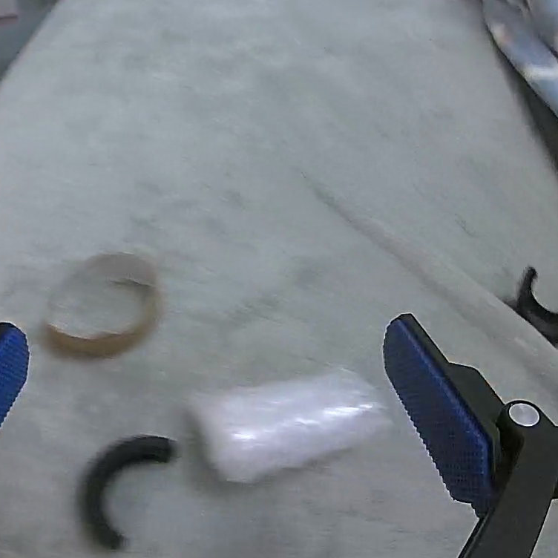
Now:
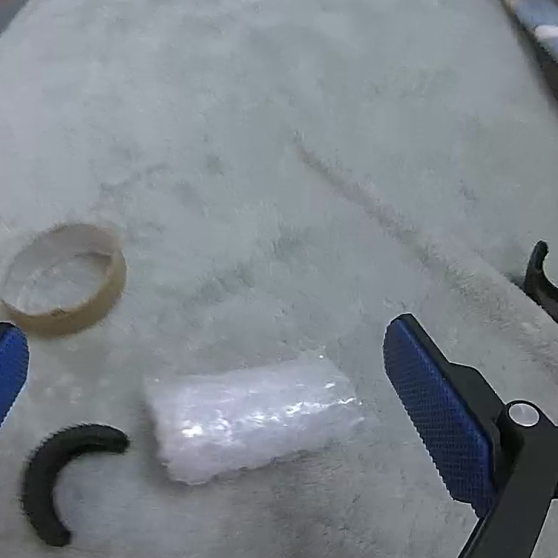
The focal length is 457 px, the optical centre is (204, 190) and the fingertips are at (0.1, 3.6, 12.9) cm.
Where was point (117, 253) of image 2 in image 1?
[155, 282]
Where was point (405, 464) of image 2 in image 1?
[420, 461]
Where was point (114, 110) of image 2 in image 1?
[138, 145]
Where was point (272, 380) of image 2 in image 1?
[305, 390]
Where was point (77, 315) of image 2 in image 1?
[120, 339]
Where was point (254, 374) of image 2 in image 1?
[288, 386]
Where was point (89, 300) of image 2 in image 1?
[130, 325]
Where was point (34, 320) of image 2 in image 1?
[79, 343]
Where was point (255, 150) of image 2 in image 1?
[273, 186]
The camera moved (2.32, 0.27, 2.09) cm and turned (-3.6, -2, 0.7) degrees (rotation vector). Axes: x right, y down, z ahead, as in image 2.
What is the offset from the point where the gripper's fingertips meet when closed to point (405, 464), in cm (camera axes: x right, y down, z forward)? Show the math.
Match in image 1: (420, 461)
Lens distortion: too large to triangulate
Estimated depth ≈ 13.5 cm
Right of the camera ≈ 7.4 cm
Down from the camera ≈ 10.1 cm
Offset = (right, down, depth) - fingertips = (7.4, 10.1, 13.5) - (0.1, 3.6, 12.9) = (7.3, 6.5, 0.6) cm
Between the fingers? no
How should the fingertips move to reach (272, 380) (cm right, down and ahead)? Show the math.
Match in image 1: (305, 390)
Lens distortion: too large to triangulate
Estimated depth ≈ 13.8 cm
Right of the camera ≈ 2.2 cm
Down from the camera ≈ 6.1 cm
Offset = (right, down, depth) - fingertips = (2.2, 6.1, 13.8) - (0.1, 3.6, 12.9) = (2.1, 2.5, 0.9) cm
Between the fingers? no
